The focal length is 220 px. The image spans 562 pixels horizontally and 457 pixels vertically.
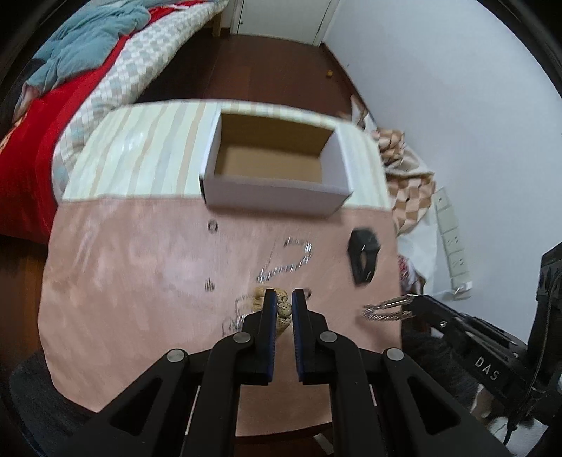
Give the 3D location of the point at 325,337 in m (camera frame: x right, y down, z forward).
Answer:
(0.017, 0.038, 0.076)

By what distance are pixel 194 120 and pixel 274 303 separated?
35.5cm

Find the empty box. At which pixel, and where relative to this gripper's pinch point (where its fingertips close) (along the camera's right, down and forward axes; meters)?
(274, 190), offset (-0.009, -0.090, 0.111)

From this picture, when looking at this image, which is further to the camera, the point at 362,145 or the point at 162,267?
the point at 362,145

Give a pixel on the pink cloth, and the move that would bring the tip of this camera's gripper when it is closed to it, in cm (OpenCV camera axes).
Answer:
(141,281), offset (-17.3, 1.8, 8.9)

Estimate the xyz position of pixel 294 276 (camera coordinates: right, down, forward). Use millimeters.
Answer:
(15, 48, 271)

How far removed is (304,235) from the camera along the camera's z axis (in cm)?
29.3

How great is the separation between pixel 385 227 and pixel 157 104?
0.488 meters

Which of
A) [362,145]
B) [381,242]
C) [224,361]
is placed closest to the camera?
[224,361]

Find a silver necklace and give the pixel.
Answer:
(288, 262)

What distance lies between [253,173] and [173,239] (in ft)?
0.479

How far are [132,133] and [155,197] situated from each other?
156mm

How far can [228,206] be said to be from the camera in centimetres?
27.6

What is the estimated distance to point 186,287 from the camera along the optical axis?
0.234 metres

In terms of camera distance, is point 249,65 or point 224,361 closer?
point 224,361

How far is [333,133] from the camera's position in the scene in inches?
11.62

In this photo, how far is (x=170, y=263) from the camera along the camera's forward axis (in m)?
0.238

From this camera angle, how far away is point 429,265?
24.48 inches

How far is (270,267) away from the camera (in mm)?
267

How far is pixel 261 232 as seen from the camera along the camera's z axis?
279 millimetres
